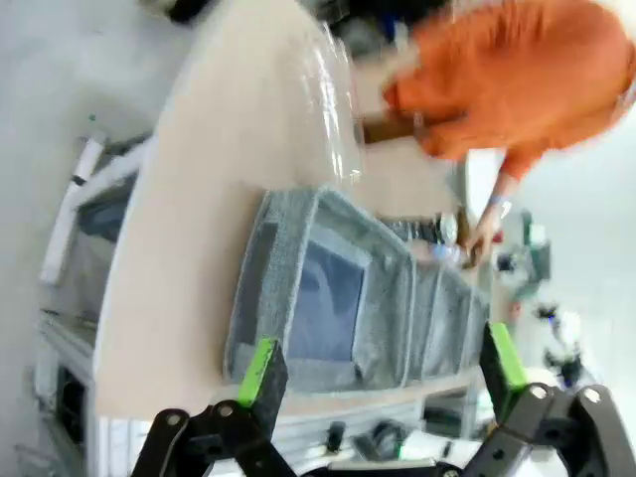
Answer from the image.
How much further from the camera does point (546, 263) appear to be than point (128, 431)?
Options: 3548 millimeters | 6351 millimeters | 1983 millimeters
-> 1983 millimeters
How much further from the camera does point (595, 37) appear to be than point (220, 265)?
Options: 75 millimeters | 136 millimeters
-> 136 millimeters
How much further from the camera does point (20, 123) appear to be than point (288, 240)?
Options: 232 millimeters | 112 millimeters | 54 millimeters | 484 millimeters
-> 484 millimeters
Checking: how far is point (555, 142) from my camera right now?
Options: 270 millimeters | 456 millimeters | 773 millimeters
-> 773 millimeters
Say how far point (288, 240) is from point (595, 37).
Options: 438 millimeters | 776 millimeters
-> 776 millimeters
